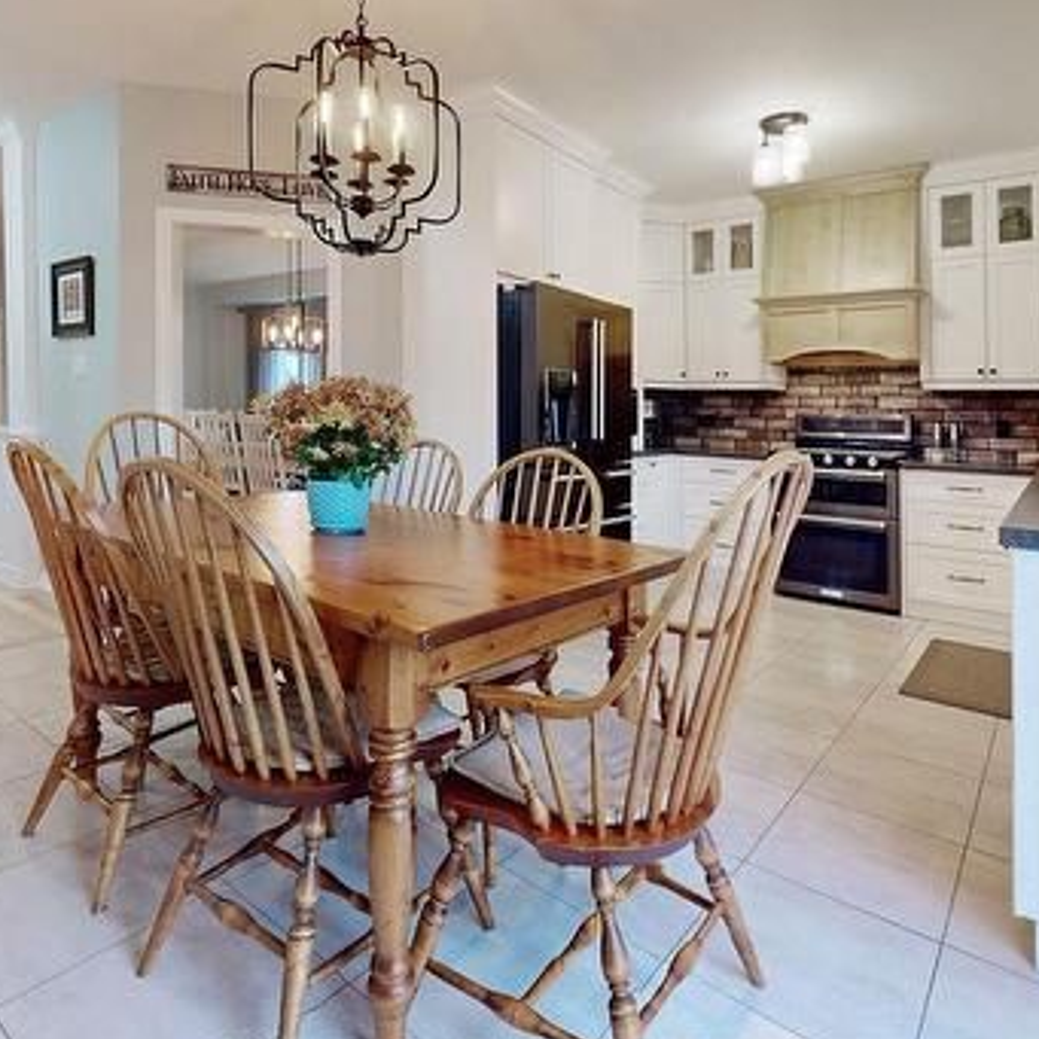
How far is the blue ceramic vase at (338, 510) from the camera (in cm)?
210.4
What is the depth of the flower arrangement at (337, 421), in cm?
201.8
